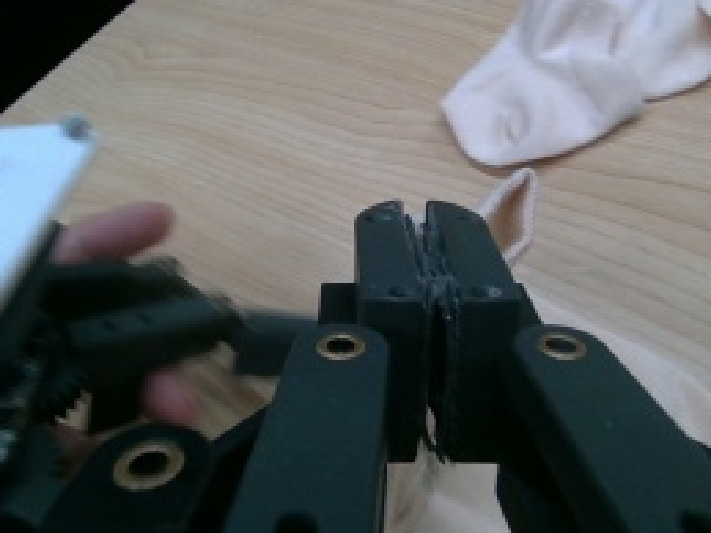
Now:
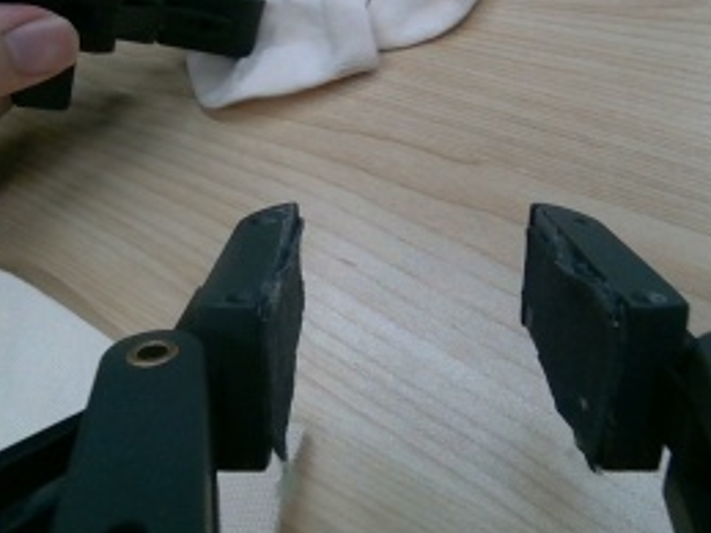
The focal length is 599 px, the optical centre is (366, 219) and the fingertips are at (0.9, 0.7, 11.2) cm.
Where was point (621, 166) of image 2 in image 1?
out of view
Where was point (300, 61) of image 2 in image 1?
[568, 119]
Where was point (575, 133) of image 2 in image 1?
out of view
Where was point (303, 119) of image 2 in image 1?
[578, 165]
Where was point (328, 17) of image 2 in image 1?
[579, 74]
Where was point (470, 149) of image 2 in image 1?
out of view
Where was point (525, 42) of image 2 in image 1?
out of view
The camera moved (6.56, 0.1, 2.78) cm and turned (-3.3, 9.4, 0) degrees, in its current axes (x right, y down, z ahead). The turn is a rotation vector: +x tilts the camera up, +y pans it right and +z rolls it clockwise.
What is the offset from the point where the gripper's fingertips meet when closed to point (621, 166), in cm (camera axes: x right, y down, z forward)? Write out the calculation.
Match in image 1: out of view, so can't triangulate
Estimated depth ≈ 17.3 cm
Right of the camera = (x - centre x) × depth / focal length = (621 - 366) × 17.3 / 599 = 7.4 cm
Down from the camera = (y - centre y) × depth / focal length = (166 - 219) × 17.3 / 599 = -1.5 cm
From the fingertips = (right, down, depth) - fingertips = (7.4, -1.5, 17.3) - (0.9, 0.7, 11.2) = (6.5, -2.2, 6.1) cm
Is that point where the fingertips would close? no
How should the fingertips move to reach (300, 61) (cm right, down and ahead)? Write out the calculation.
Match in image 1: (568, 119)
Lens distortion: small
Without the rotation = (568, 119) rotated by (3.3, -9.4, 0) degrees = (465, 88)
Parallax in x = 465 - 300 = 165 px
Pixels from centre = 465 - 366 = 99 px
Depth = (focal length × move right - pixels from centre × move ahead) / parallax = (599 × 6.56 - 99 × 2.78) / 165 = (3929.44 - 275.22) / 165 = 3654.22 / 165 = 22.1 cm
Right of the camera = (x - centre x) × depth / focal length = (300 - 366) × 22.1 / 599 = -2.4 cm
Down from the camera = (y - centre y) × depth / focal length = (61 - 219) × 22.1 / 599 = -5.8 cm
From the fingertips = (right, down, depth) - fingertips = (-2.4, -5.8, 22.1) - (0.9, 0.7, 11.2) = (-3.3, -6.5, 10.9) cm
Is that point where the fingertips would close? no
